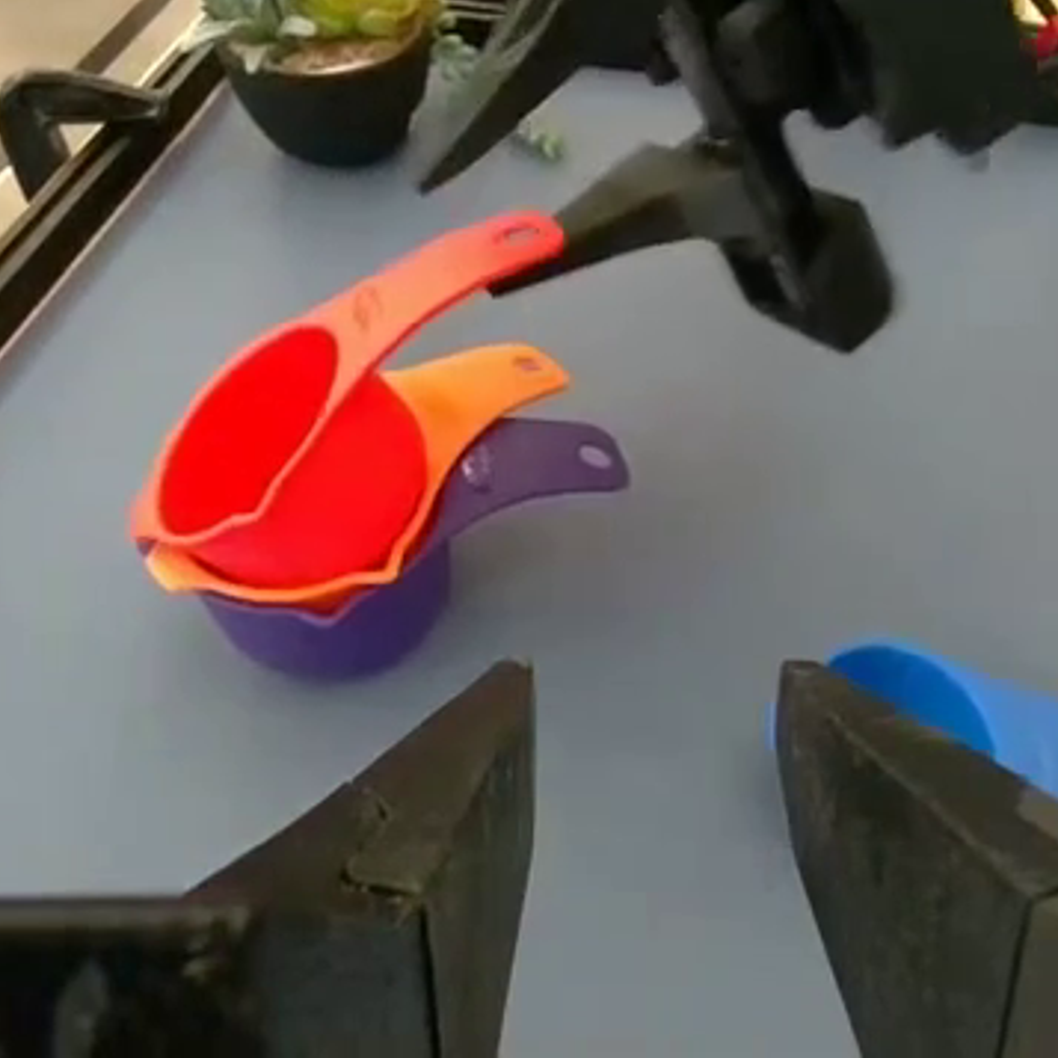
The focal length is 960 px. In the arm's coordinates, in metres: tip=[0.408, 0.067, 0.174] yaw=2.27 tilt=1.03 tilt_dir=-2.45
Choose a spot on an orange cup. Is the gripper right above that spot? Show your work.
Orange cup: at (392, 499)
Spot straight below the gripper: (602, 1042)
Offset right in the image ≈ -0.060 m
Offset up in the image ≈ 0.132 m
Image right, in the arm's axes = (cos(yaw), sin(yaw)) = (cos(2.27), sin(2.27)) = (-0.644, 0.765)
Image up, in the arm's axes = (-sin(yaw), cos(yaw)) = (-0.765, -0.644)
Move = offset right · image right + offset up · image up = -0.060 · (-0.644, 0.765) + 0.132 · (-0.765, -0.644) = (-0.062, -0.131) m
Goal = tip + move = (0.408, 0.067) + (-0.062, -0.131) = (0.346, -0.064) m
Distance to move = √((-0.062)² + (-0.131)²) = 0.145 m
Lined up (within 0.02 m)? 0.145 ≥ 0.02, so no
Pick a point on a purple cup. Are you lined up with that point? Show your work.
Purple cup: at (368, 597)
Spot straight below the gripper: (602, 1042)
Offset right in the image ≈ -0.069 m
Offset up in the image ≈ 0.111 m
Image right, in the arm's axes = (cos(yaw), sin(yaw)) = (cos(2.27), sin(2.27)) = (-0.644, 0.765)
Image up, in the arm's axes = (-sin(yaw), cos(yaw)) = (-0.765, -0.644)
Move = offset right · image right + offset up · image up = -0.069 · (-0.644, 0.765) + 0.111 · (-0.765, -0.644) = (-0.040, -0.124) m
Goal = tip + move = (0.408, 0.067) + (-0.040, -0.124) = (0.368, -0.057) m
Distance to move = √((-0.040)² + (-0.124)²) = 0.130 m
Lined up (within 0.02 m)? 0.130 ≥ 0.02, so no
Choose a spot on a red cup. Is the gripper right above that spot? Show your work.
Red cup: at (283, 437)
Spot straight below the gripper: (602, 1042)
Offset right in the image ≈ -0.096 m
Offset up in the image ≈ 0.151 m
Image right, in the arm's axes = (cos(yaw), sin(yaw)) = (cos(2.27), sin(2.27)) = (-0.644, 0.765)
Image up, in the arm's axes = (-sin(yaw), cos(yaw)) = (-0.765, -0.644)
Move = offset right · image right + offset up · image up = -0.096 · (-0.644, 0.765) + 0.151 · (-0.765, -0.644) = (-0.054, -0.171) m
Goal = tip + move = (0.408, 0.067) + (-0.054, -0.171) = (0.354, -0.104) m
Distance to move = √((-0.054)² + (-0.171)²) = 0.179 m
Lined up (within 0.02 m)? 0.179 ≥ 0.02, so no
